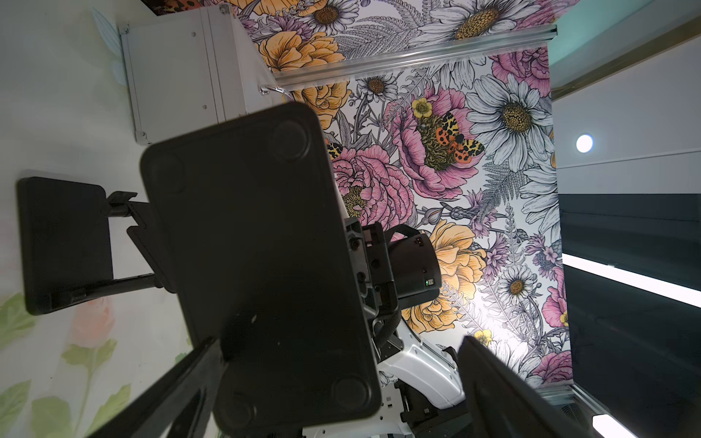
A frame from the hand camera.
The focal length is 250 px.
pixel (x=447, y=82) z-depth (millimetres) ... 752
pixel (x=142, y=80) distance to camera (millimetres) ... 341
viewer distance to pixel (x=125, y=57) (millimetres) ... 341
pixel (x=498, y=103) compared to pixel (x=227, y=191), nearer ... pixel (x=227, y=191)
